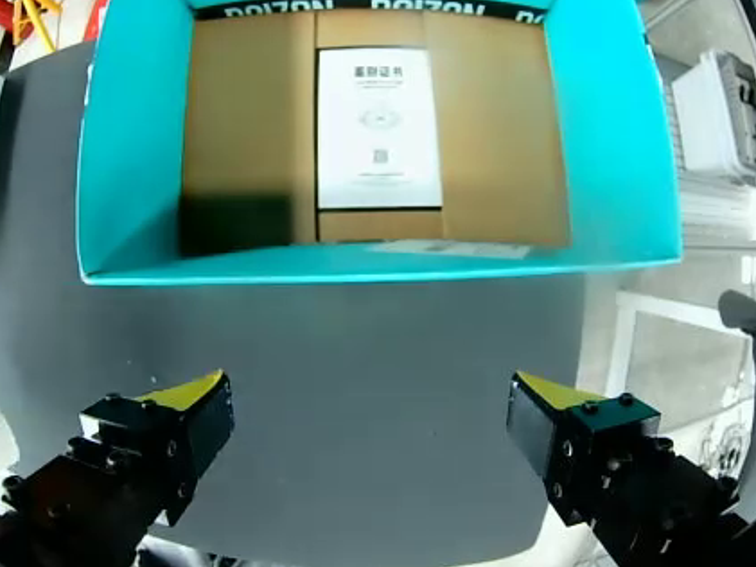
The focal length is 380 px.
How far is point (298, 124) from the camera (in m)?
0.345
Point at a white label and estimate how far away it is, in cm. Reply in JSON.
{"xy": [378, 146], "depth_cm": 34.6}
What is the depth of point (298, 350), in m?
0.349
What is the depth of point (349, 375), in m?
0.350
